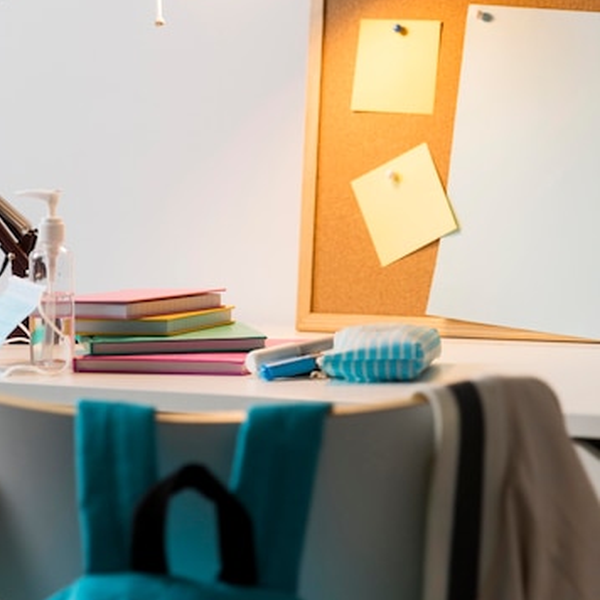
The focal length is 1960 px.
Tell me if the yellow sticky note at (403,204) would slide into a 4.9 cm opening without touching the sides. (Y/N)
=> N
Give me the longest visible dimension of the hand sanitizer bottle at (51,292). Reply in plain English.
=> I make the hand sanitizer bottle at (51,292) about 14 cm.
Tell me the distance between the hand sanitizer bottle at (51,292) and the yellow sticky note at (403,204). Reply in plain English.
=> It comes to 36 cm.
